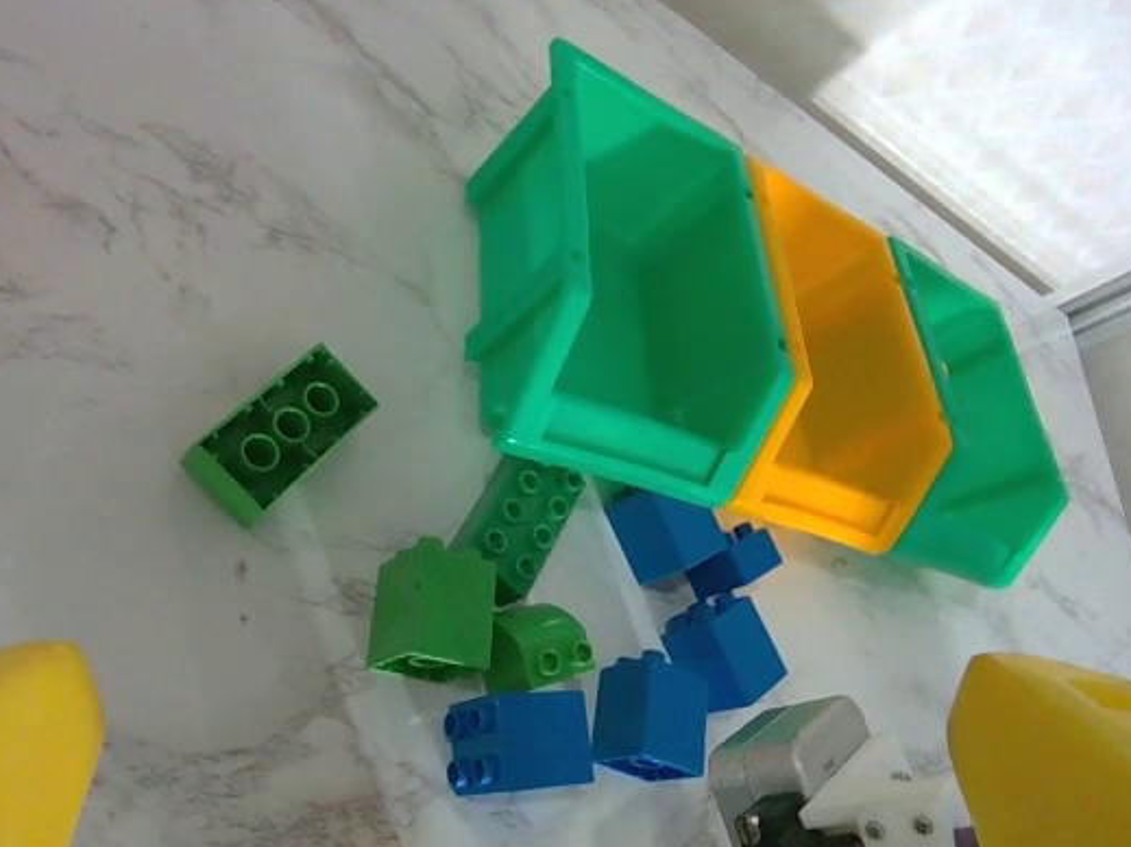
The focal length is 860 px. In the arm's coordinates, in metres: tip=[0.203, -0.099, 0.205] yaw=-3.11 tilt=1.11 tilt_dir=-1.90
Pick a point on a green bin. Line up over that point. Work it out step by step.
Green bin: pixel (630, 347)
Spot straight below the gripper: (114, 786)
Error right in the image ~ 0.200 m
Error up in the image ~ 0.219 m
Image right, in the arm's axes = (cos(yaw), sin(yaw)) = (cos(-3.11), sin(-3.11)) = (-1.000, -0.032)
Image up, in the arm's axes = (-sin(yaw), cos(yaw)) = (0.032, -1.000)
Move = error right * image right + error up * image up = 0.200 * (-1.000, -0.032) + 0.219 * (0.032, -1.000) = (-0.193, -0.225) m
Target = tip + move = (0.203, -0.099) + (-0.193, -0.225) = (0.010, -0.324) m
Distance to move = sqrt((-0.193)**2 + (-0.225)**2) = 0.296 m
Lined up before the move (within 0.02 m)? 0.296 >= 0.02, so no
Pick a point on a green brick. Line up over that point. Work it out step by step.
Green brick: pixel (295, 419)
Spot straight below the gripper: (114, 786)
Error right in the image ~ 0.030 m
Error up in the image ~ 0.119 m
Image right, in the arm's axes = (cos(yaw), sin(yaw)) = (cos(-3.11), sin(-3.11)) = (-1.000, -0.032)
Image up, in the arm's axes = (-sin(yaw), cos(yaw)) = (0.032, -1.000)
Move = error right * image right + error up * image up = 0.030 * (-1.000, -0.032) + 0.119 * (0.032, -1.000) = (-0.026, -0.120) m
Target = tip + move = (0.203, -0.099) + (-0.026, -0.120) = (0.177, -0.219) m
Distance to move = sqrt((-0.026)**2 + (-0.120)**2) = 0.123 m
Lined up before the move (within 0.02 m)? 0.123 >= 0.02, so no
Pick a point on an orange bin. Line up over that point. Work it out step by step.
Orange bin: pixel (857, 445)
Spot straight below the gripper: (114, 786)
Error right in the image ~ 0.332 m
Error up in the image ~ 0.189 m
Image right, in the arm's axes = (cos(yaw), sin(yaw)) = (cos(-3.11), sin(-3.11)) = (-1.000, -0.032)
Image up, in the arm's axes = (-sin(yaw), cos(yaw)) = (0.032, -1.000)
Move = error right * image right + error up * image up = 0.332 * (-1.000, -0.032) + 0.189 * (0.032, -1.000) = (-0.326, -0.200) m
Target = tip + move = (0.203, -0.099) + (-0.326, -0.200) = (-0.123, -0.299) m
Distance to move = sqrt((-0.326)**2 + (-0.200)**2) = 0.382 m
Lined up before the move (within 0.02 m)? 0.382 >= 0.02, so no
